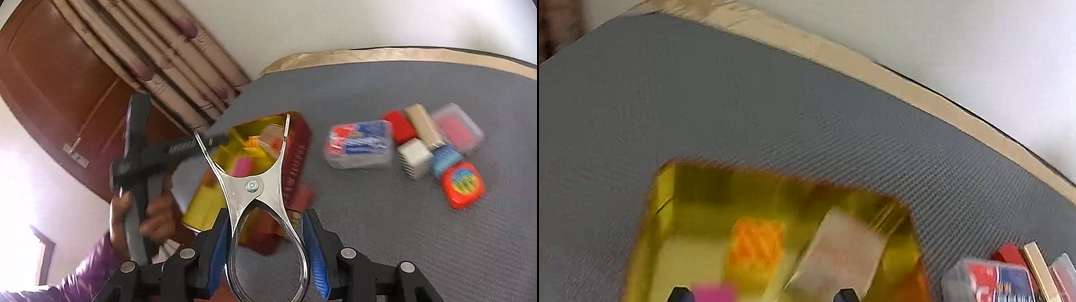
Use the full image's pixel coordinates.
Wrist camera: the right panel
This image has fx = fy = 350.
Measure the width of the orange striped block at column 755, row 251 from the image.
About 0.036 m, judging by the image.
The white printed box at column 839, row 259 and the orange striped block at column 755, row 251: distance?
Roughly 0.052 m.
